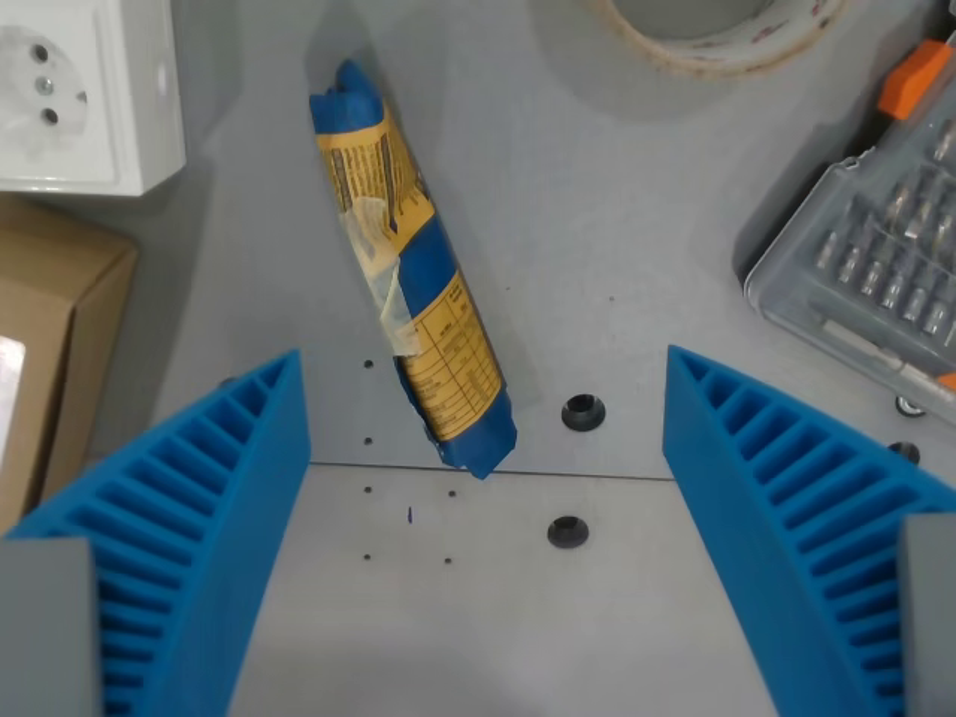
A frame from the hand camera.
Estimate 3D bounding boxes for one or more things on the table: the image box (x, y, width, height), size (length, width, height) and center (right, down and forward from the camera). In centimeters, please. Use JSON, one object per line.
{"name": "blue and yellow wrapped tube", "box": [311, 61, 206, 417], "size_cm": [14.8, 3.1, 3.7], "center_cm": [-2.1, -2.8, 32.4]}

